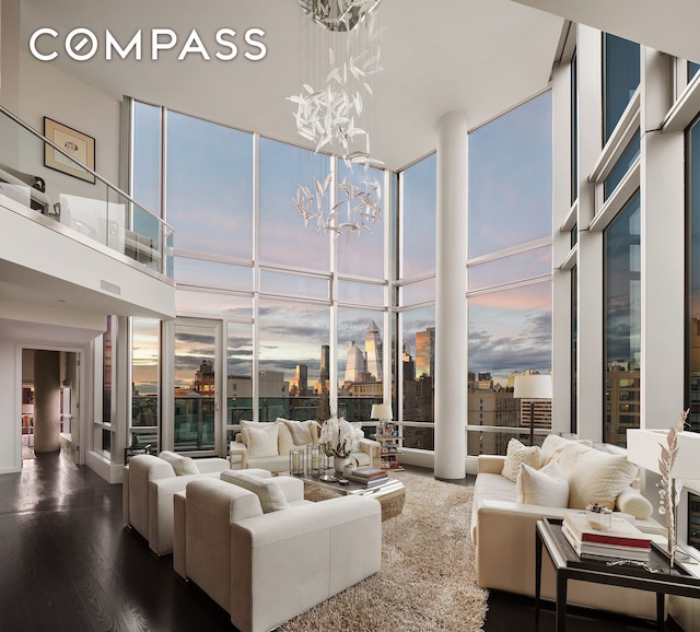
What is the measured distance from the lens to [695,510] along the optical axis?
300 centimetres

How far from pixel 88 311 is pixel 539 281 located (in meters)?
6.76

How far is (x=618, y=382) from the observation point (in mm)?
4742

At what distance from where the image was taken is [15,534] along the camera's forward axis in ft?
15.3

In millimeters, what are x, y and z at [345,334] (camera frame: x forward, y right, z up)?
(9664, -98, -360)

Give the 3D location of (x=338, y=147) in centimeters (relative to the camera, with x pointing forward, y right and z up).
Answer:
(896, -21, 313)

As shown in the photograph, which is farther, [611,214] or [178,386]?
[178,386]

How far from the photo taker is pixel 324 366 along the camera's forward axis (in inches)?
372

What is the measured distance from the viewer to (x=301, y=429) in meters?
7.63

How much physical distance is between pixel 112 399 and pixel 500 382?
20.4 feet

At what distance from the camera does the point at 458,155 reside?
25.6 ft

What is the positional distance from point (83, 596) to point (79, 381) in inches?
266

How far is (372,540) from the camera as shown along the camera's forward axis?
358 centimetres

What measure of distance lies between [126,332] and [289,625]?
19.4ft

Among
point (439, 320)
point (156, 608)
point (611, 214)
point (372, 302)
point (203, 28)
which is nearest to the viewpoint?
point (156, 608)

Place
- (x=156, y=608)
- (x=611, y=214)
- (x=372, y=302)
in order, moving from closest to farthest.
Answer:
1. (x=156, y=608)
2. (x=611, y=214)
3. (x=372, y=302)

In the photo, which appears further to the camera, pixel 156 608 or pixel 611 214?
pixel 611 214

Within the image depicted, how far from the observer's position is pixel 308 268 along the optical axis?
9406 mm

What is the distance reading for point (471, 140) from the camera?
857 centimetres

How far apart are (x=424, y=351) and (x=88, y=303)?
18.7 feet

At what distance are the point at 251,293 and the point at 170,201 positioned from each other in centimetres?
208

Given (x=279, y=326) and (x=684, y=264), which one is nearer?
(x=684, y=264)

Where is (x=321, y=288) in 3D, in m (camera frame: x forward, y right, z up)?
(9.55, -0.57, 0.55)
